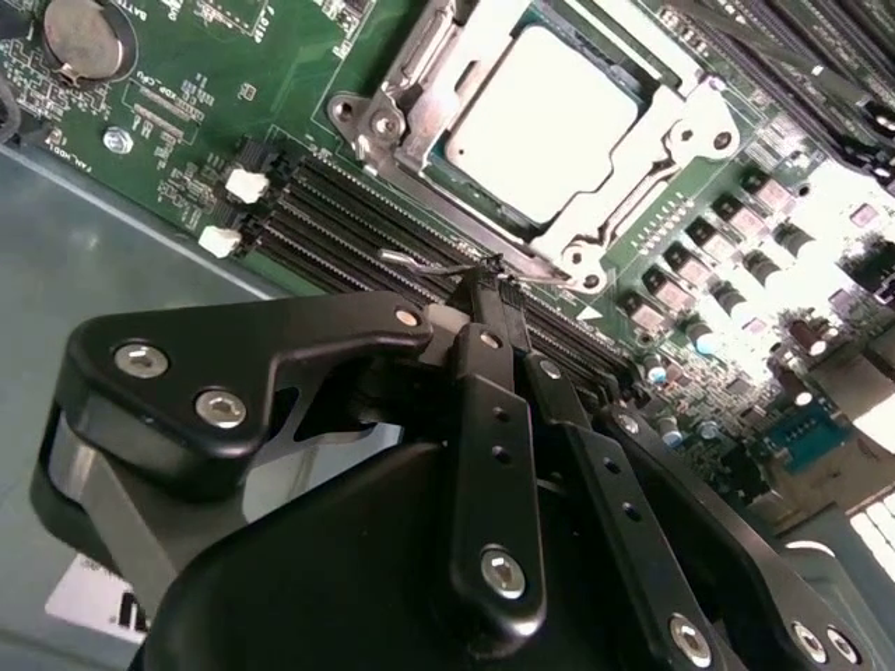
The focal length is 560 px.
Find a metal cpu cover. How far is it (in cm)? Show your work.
Location: (529, 140)
Endpoints: (498, 197), (591, 64)
Apparent size = √((591 - 498)² + (197 - 64)²) = 162 px
Actual size ≈ 4.2 cm
Depth = focal length · actual size / apparent size = 560 · 4.2 / 162 = 14.5 cm
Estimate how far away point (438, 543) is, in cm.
6.8
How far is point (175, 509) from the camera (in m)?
0.068
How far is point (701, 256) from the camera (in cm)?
17.8
